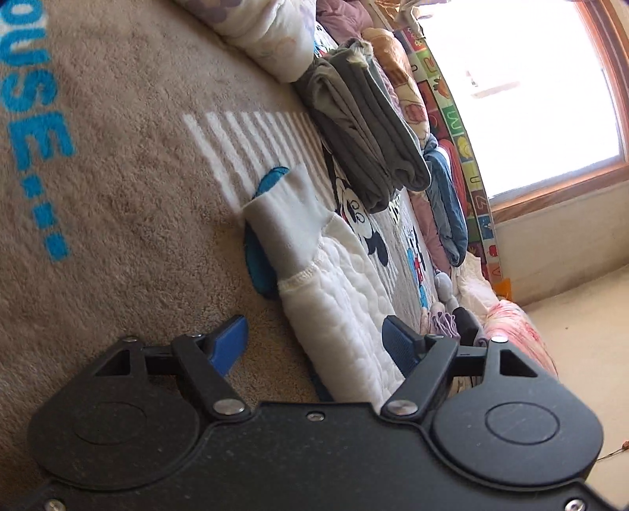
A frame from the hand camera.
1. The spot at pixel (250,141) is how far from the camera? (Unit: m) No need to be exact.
0.21 metres
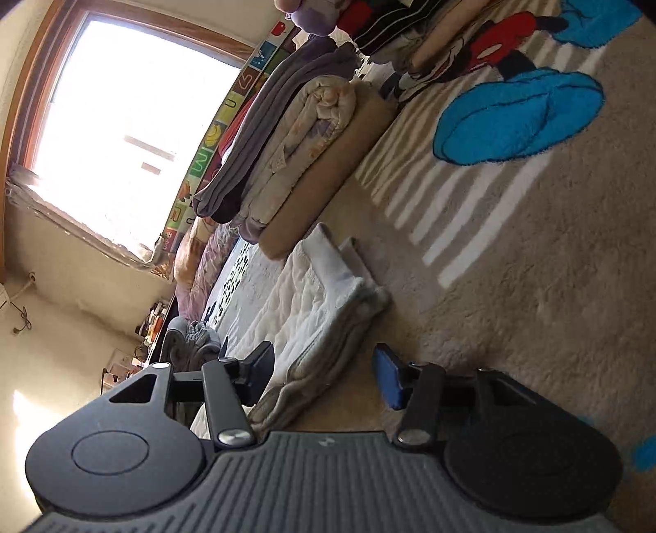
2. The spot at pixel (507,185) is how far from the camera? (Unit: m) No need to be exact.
0.11 metres
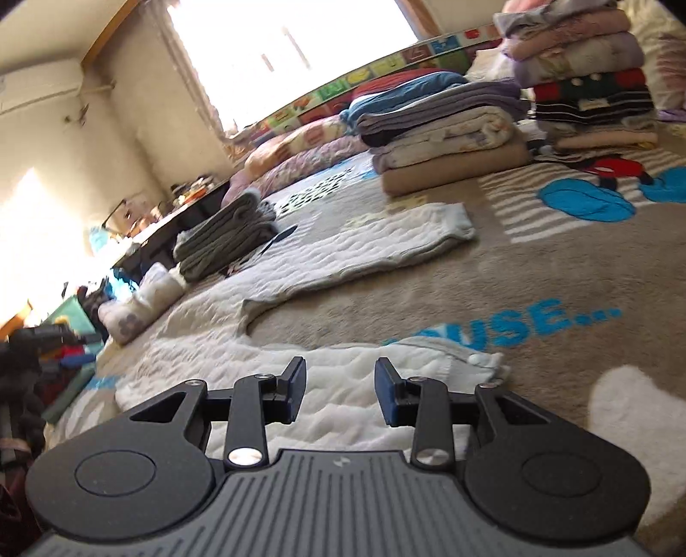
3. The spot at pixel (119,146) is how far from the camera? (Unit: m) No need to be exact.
1.84 metres
